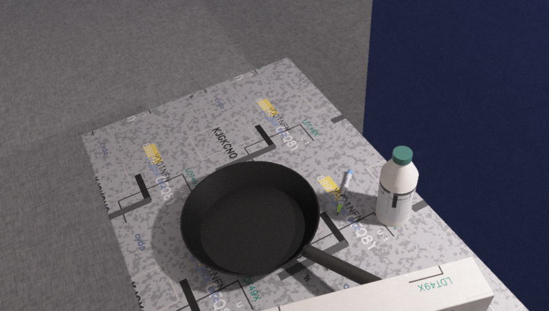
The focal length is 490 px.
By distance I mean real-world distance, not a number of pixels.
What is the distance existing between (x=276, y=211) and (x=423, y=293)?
0.37 m

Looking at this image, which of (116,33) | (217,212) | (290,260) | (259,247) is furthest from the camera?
(116,33)

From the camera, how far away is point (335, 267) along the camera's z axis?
0.74 metres

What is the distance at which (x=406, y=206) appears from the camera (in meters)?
0.81

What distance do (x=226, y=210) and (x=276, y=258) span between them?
0.14 m

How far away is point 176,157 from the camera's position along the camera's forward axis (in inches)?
39.36

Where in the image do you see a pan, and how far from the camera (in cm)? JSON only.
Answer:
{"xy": [257, 222], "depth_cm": 86.9}

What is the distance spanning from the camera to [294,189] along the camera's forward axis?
35.16 inches

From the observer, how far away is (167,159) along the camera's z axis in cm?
99.8

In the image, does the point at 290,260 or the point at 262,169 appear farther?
the point at 262,169

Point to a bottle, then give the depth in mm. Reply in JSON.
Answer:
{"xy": [397, 188], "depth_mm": 769}

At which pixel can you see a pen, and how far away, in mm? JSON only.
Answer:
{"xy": [344, 190], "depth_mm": 895}

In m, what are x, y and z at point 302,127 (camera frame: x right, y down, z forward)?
(0.060, -0.060, 1.031)

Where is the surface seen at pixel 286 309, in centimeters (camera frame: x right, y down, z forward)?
(1.4, 17.5, 55.4)

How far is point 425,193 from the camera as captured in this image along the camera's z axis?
4.491ft

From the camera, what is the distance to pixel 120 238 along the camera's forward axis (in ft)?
2.87

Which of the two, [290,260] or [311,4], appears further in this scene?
[311,4]

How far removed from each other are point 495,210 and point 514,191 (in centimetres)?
9.7

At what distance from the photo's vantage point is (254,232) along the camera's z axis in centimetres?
85.5

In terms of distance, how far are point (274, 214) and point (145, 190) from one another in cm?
26.0
